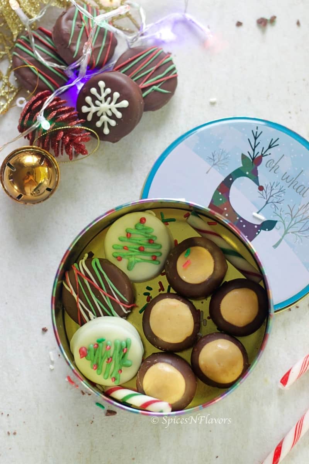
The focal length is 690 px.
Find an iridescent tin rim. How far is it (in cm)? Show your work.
Pixel: (266, 287)
Endpoints: (164, 198), (168, 415)
Size in pixels = sqrt((168 - 164)^2 + (415 - 198)^2) = 217 px
True size: about 14.1 cm
Depth = focal length * true size / size in pixels = 690 * 14.1 / 217 = 44.8 cm
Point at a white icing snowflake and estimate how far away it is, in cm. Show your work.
Pixel: (104, 106)
Endpoints: (99, 81), (109, 133)
Size in pixels = sqrt((109 - 99)^2 + (133 - 81)^2) = 53 px
True size: about 4.2 cm
Depth = focal length * true size / size in pixels = 690 * 4.2 / 53 = 54.7 cm
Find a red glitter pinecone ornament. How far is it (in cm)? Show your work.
Pixel: (55, 121)
Endpoints: (27, 104), (87, 153)
Size in pixels = sqrt((87 - 27)^2 + (153 - 104)^2) = 77 px
True size: about 6.2 cm
Depth = focal length * true size / size in pixels = 690 * 6.2 / 77 = 55.6 cm
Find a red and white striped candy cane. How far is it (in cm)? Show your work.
Pixel: (138, 399)
Endpoints: (105, 389), (171, 410)
Size in pixels = sqrt((171 - 105)^2 + (410 - 389)^2) = 69 px
True size: about 4.6 cm
Depth = focal length * true size / size in pixels = 690 * 4.6 / 69 = 46.0 cm
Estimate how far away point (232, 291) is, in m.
0.484
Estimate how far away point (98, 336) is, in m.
0.472
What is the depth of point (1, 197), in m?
0.572
